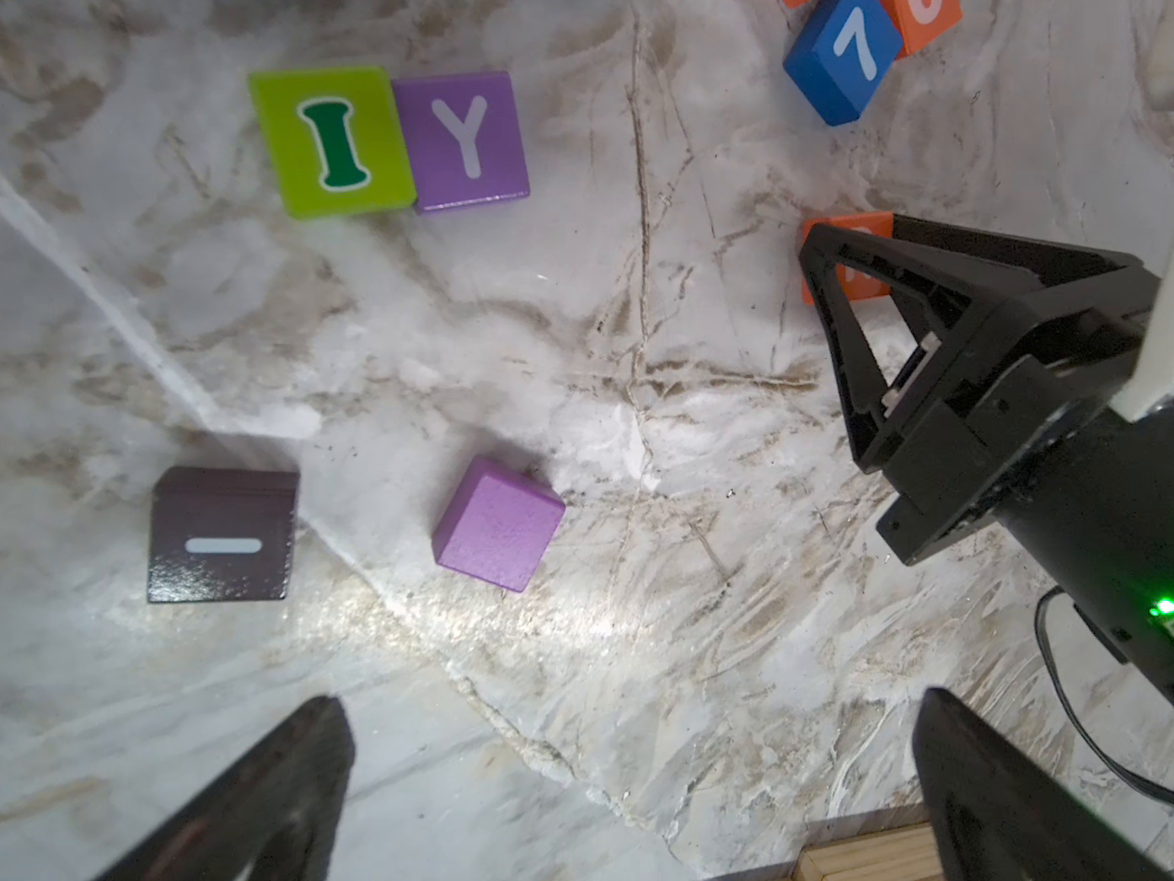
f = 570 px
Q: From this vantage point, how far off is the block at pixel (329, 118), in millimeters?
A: Estimated at 128 millimeters.
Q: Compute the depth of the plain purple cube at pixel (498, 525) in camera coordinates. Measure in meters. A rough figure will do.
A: Estimated at 0.17 meters.
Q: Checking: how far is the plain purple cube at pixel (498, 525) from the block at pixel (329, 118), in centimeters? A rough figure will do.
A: Around 11 centimeters, point to point.
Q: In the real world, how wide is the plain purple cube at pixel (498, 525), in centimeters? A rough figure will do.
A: Probably around 3 centimeters.
